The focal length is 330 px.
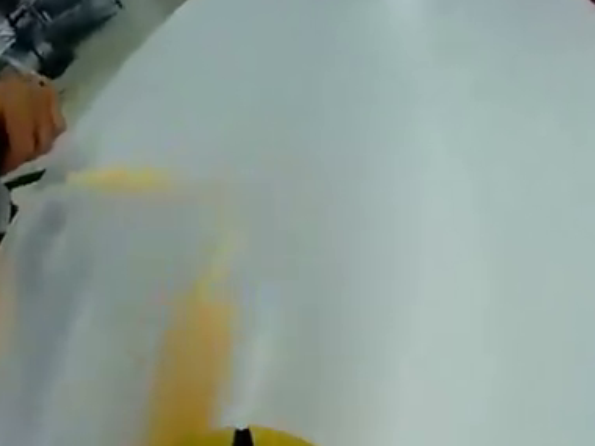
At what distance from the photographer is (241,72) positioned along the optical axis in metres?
0.306

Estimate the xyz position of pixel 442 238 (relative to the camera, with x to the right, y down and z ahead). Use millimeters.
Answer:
(86, 6, 184)

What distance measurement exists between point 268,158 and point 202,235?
0.238 feet

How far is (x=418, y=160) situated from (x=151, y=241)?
0.192 meters

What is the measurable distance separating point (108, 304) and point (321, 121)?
20.3cm

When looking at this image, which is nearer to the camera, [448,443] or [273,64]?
[448,443]

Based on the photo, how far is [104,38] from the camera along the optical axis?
2.643 metres

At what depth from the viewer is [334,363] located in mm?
154

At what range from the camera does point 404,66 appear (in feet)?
0.926

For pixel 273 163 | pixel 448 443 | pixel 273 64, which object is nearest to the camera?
pixel 448 443

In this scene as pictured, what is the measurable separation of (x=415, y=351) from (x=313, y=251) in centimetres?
7.9

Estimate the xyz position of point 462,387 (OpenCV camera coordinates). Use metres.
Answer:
(0.088, 0.077, 0.138)

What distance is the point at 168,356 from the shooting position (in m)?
0.165

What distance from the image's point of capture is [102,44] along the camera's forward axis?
252.2cm

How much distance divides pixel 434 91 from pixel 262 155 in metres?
0.164

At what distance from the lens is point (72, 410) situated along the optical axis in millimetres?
149

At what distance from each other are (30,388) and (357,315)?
0.770 feet

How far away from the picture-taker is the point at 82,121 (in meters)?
0.328

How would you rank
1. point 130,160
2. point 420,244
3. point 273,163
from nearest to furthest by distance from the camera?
point 420,244 < point 273,163 < point 130,160

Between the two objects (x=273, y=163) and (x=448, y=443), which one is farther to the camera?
(x=273, y=163)

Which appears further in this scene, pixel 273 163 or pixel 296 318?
pixel 273 163

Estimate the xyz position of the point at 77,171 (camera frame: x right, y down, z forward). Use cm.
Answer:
(-21.1, -6.1, 27.2)

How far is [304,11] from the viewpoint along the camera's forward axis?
0.381 metres
